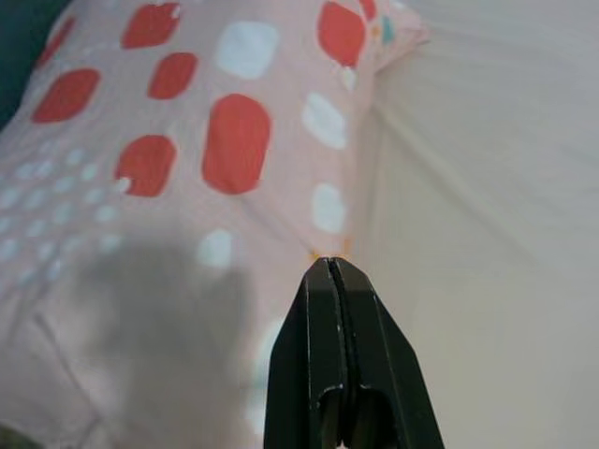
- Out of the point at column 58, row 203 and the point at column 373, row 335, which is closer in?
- the point at column 373, row 335
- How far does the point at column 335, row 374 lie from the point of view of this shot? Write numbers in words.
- seven centimetres
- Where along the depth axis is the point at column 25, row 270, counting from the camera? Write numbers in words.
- twenty-four centimetres
